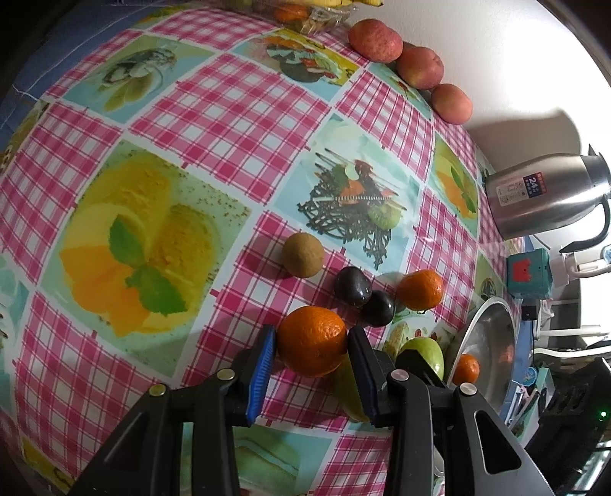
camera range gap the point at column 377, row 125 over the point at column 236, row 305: 7 cm.
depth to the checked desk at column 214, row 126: 14 cm.
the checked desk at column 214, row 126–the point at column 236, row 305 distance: 13 cm.
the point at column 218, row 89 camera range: 14 cm.
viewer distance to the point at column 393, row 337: 18 cm.
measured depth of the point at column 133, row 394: 10 cm.
